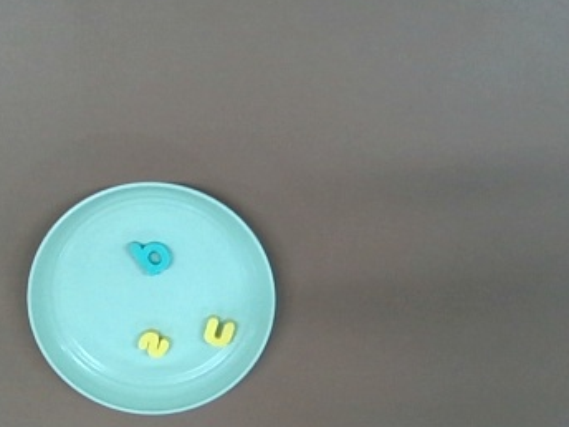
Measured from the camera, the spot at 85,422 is 0.54 metres away.
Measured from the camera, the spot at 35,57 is 0.47 metres away.
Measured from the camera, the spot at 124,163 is 0.50 metres away.
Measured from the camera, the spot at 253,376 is 0.55 metres away.
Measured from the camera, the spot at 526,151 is 0.54 metres away.
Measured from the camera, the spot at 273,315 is 0.54 metres away.
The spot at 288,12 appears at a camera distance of 0.49 metres.
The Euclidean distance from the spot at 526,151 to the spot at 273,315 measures 0.24 metres.
